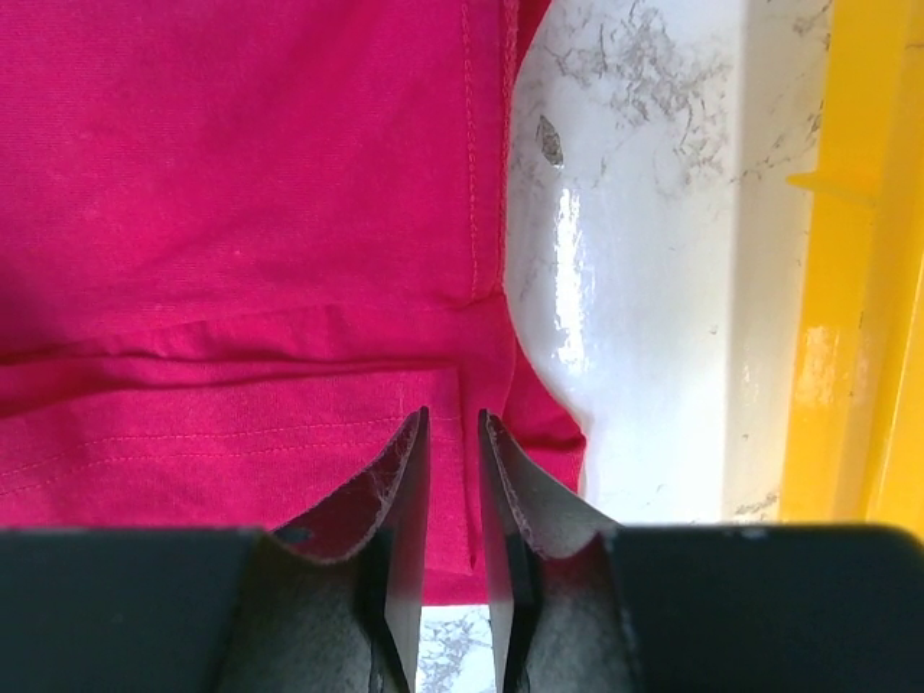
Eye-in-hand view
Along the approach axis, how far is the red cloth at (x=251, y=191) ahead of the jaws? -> Close to 4.4 cm.
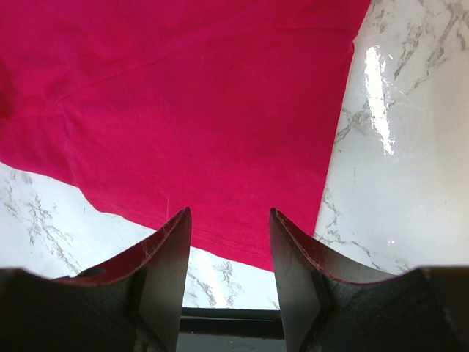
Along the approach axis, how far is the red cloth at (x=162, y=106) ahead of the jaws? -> Close to 8.1 cm.
